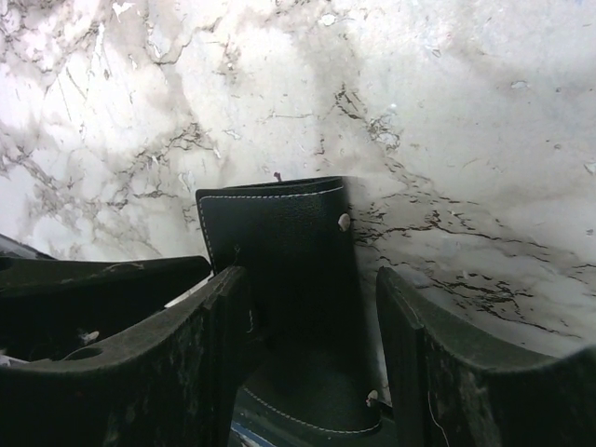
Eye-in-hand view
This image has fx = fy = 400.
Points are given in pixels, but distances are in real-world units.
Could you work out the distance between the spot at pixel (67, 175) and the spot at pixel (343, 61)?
26.0 centimeters
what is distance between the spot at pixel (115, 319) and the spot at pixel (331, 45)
13.8 centimeters
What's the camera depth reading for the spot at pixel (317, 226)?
14.3 centimeters
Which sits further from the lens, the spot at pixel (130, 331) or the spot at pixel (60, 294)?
The spot at pixel (60, 294)
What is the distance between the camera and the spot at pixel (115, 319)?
17.3 centimeters
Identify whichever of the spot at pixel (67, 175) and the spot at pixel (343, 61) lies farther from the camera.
The spot at pixel (67, 175)
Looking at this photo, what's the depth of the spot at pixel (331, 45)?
13.7 centimeters
